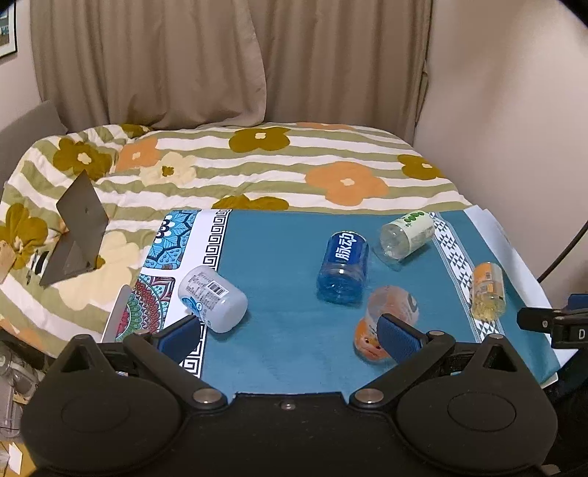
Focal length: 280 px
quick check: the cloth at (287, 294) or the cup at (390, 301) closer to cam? the cup
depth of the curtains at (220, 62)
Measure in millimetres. 1062 mm
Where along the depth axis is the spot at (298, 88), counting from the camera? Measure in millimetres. 1279 mm
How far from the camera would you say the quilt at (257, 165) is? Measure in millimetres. 983 mm
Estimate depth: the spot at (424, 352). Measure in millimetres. 81 mm
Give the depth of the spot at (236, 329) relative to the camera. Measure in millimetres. 345 mm
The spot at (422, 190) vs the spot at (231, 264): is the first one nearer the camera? nope
